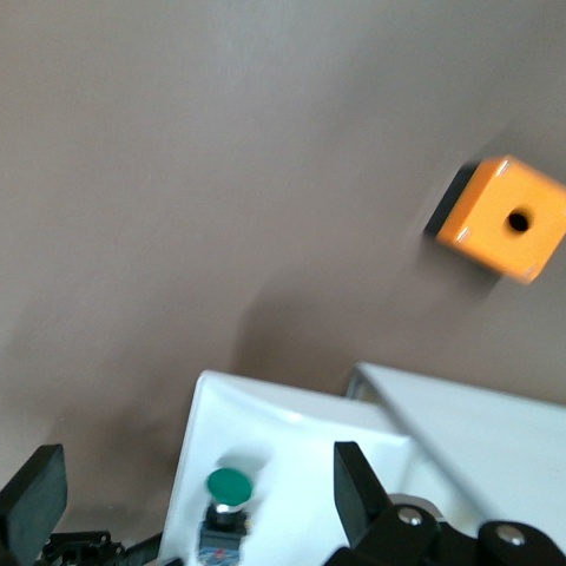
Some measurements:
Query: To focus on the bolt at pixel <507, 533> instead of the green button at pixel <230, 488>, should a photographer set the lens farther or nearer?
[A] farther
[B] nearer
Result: [B] nearer
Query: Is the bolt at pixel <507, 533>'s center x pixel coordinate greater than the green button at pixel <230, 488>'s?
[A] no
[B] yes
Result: [B] yes
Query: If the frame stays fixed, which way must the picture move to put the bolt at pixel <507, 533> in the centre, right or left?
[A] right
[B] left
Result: [B] left
